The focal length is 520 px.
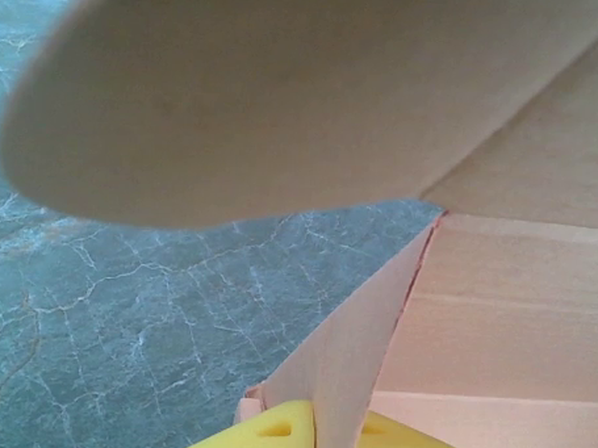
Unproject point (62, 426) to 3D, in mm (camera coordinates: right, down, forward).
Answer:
(-69, 59, 150)

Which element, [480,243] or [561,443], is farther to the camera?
[561,443]

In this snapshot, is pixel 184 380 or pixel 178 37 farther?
pixel 184 380

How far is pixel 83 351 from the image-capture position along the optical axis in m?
0.165

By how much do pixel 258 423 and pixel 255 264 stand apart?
0.123 meters

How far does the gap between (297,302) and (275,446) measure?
0.406ft

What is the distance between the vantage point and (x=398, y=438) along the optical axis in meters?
0.075

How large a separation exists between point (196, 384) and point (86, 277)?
0.178ft

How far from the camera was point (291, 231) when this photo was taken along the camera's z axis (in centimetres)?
21.8

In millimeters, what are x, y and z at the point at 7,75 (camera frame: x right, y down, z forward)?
(-127, -65, 229)

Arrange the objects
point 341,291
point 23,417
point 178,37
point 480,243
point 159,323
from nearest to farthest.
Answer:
point 178,37, point 480,243, point 23,417, point 159,323, point 341,291

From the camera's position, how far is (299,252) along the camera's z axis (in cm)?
21.2

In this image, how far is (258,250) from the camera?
20.7 cm

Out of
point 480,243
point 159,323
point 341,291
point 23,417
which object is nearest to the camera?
point 480,243

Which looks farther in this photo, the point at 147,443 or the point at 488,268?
the point at 147,443

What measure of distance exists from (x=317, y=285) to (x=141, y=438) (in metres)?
0.085

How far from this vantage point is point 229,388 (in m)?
0.170

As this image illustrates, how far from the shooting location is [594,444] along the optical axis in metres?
0.160

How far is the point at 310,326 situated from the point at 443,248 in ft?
0.417

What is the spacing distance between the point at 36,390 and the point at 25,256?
0.160 ft

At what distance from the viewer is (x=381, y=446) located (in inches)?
2.87

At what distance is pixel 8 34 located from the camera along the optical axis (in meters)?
0.245

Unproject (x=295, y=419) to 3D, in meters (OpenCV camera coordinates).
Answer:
(-0.001, 0.032, 0.083)
